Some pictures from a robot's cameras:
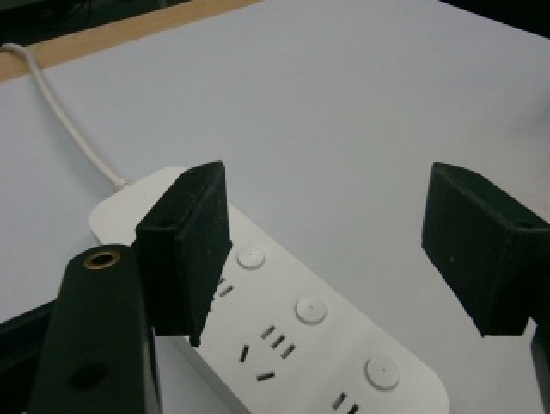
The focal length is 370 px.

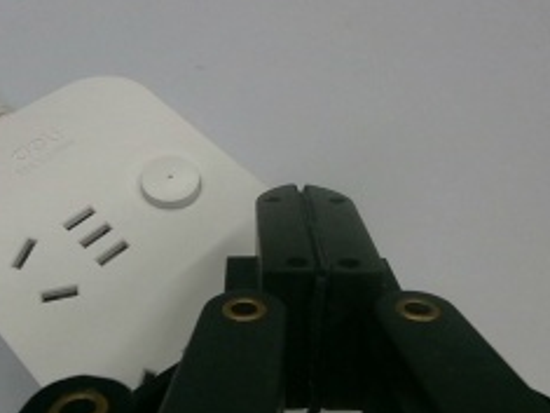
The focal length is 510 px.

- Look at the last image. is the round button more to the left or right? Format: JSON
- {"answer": "left"}
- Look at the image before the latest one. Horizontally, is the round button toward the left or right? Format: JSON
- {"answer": "right"}
